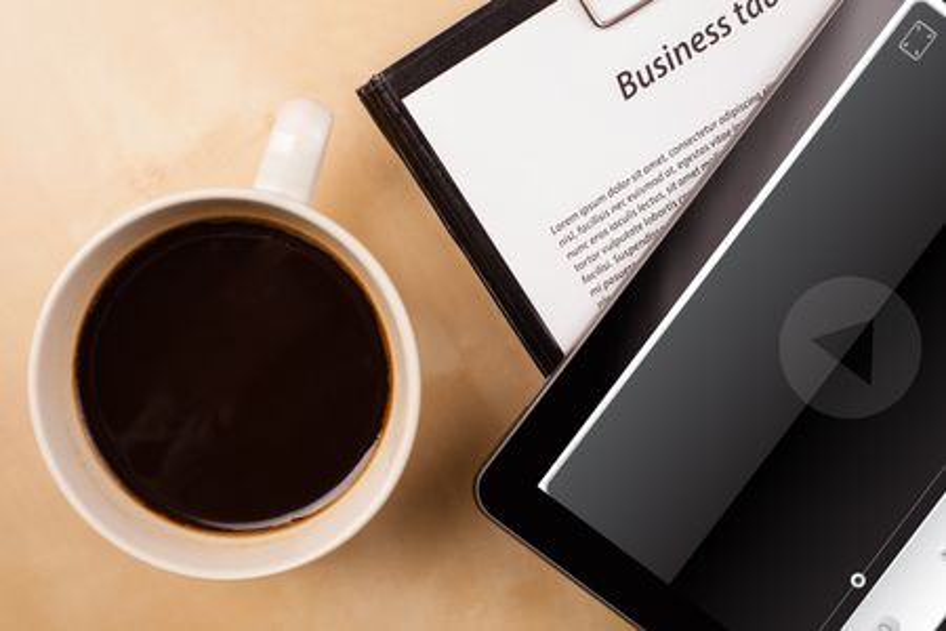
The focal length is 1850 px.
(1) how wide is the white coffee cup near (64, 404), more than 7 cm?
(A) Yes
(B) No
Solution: A
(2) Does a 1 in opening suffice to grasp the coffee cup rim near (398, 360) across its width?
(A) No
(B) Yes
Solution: A
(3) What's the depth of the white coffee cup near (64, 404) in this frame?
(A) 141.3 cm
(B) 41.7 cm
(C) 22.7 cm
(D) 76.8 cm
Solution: B
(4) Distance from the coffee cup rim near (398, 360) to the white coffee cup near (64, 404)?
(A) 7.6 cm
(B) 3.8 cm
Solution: A
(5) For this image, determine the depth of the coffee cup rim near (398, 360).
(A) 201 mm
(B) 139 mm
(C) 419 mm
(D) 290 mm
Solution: C
